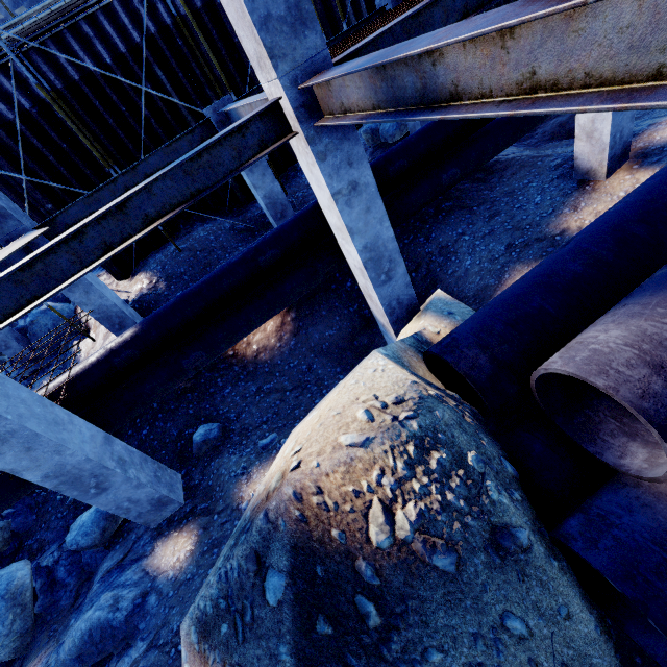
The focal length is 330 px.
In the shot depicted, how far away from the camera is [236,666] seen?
1743 mm

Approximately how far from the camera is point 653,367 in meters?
2.04

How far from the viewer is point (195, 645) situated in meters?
1.86

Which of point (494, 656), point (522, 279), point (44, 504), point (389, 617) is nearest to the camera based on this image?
point (389, 617)

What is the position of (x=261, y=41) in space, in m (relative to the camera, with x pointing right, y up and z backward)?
(-0.67, 2.72, -3.10)

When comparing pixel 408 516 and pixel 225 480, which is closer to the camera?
pixel 408 516

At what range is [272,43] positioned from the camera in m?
3.14

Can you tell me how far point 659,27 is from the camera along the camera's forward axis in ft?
3.86

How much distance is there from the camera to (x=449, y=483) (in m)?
2.05

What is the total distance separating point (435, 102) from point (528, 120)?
22.9 feet

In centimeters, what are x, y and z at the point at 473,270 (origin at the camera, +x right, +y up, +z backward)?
(280, 126, -665)

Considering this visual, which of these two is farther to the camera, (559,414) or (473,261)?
(473,261)

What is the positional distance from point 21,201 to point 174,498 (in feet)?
60.1

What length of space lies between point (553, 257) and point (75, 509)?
9641mm

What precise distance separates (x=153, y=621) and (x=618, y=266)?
690 cm

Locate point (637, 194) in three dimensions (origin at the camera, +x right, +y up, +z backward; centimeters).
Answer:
(317, 145, -348)

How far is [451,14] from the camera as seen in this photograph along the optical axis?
397cm

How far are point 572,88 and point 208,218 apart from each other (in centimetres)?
1225

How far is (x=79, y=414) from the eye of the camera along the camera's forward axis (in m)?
6.33

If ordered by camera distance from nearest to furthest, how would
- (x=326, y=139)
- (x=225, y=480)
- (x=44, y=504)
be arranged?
1. (x=326, y=139)
2. (x=225, y=480)
3. (x=44, y=504)

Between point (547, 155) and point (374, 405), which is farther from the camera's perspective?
point (547, 155)

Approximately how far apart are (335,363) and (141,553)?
4908 mm

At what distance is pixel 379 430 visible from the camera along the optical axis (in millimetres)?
1998
